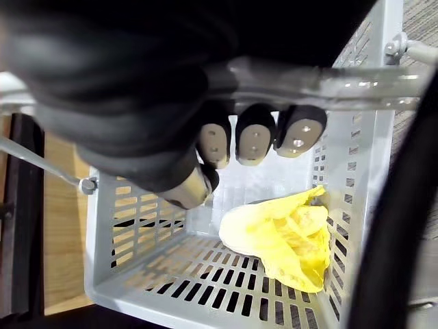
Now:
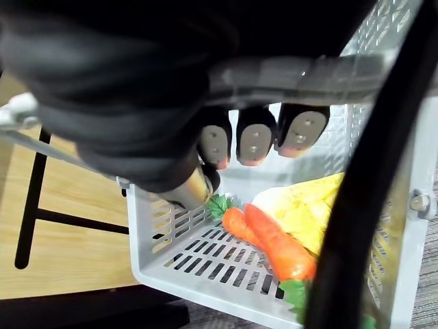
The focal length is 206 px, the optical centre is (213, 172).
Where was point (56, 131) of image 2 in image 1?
on the gripper
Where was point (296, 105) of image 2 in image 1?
on the gripper
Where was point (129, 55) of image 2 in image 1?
on the gripper
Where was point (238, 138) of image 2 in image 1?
on the gripper
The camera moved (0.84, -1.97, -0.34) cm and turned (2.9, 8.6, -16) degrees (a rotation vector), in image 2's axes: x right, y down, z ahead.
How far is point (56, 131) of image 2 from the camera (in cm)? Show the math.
Match in image 1: it moves with the camera, so can't triangulate
Depth ≈ 5.6 cm
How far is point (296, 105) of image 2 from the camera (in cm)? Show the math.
Match in image 1: it moves with the camera, so can't triangulate
Depth ≈ 8.0 cm
